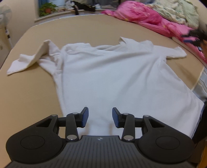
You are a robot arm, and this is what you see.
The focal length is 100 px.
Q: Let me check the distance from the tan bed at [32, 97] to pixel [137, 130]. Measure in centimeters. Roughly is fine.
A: Roughly 28cm
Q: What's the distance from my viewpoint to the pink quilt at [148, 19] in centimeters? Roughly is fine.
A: Roughly 83cm
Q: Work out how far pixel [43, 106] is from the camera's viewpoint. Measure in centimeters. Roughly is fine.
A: Roughly 21cm
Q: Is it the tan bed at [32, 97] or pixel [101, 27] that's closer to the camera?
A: The tan bed at [32, 97]
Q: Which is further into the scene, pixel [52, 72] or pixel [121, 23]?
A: Pixel [121, 23]
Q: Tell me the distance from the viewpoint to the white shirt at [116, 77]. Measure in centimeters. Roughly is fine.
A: Roughly 28cm
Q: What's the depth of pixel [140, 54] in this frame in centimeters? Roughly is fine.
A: Roughly 37cm
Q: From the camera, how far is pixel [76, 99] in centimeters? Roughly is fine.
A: Roughly 22cm
